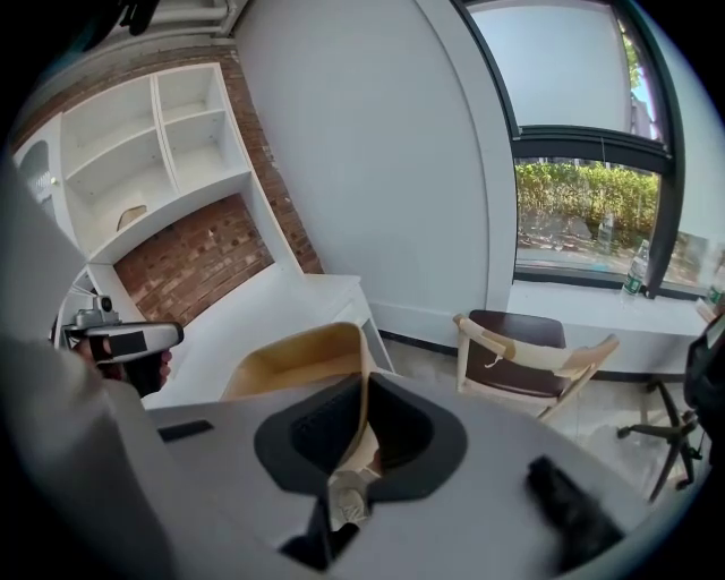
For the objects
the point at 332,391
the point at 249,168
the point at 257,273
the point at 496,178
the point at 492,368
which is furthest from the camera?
the point at 257,273

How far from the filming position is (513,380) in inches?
15.31

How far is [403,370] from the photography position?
995mm

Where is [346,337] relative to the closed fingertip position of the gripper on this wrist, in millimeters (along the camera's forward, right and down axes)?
(43, -11, -10)

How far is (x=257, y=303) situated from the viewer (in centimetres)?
67.8

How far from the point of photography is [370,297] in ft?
3.672

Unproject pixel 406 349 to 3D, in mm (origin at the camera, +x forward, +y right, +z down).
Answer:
(1130, 278, 422)

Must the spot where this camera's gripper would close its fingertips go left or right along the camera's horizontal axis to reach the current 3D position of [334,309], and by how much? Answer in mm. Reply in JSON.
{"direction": "left", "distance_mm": 84}

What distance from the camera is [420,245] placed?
27.85 inches

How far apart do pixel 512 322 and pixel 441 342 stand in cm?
47.0

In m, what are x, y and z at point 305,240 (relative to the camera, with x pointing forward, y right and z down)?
(1.117, -0.419, -0.332)

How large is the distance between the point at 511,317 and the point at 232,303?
1.273 m

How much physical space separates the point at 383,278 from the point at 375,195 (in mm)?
440

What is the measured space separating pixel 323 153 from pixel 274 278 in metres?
0.699

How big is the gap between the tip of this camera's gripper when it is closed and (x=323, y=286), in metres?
0.508

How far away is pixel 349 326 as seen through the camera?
0.144 metres

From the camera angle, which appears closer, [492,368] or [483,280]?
[492,368]

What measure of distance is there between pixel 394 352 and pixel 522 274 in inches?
36.28

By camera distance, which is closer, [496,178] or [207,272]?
[496,178]

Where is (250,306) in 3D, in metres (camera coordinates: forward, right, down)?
(0.671, -0.510, 0.078)

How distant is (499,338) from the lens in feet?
0.882

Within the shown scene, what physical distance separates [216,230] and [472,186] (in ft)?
3.779

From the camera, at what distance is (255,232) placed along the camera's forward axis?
85.9 cm

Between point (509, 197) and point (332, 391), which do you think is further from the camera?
point (509, 197)

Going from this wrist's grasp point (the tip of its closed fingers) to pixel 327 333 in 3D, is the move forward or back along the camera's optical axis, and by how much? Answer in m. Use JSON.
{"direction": "forward", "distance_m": 0.044}

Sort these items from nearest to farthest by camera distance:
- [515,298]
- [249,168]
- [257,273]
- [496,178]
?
[496,178] < [249,168] < [515,298] < [257,273]

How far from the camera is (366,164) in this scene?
2.041 ft
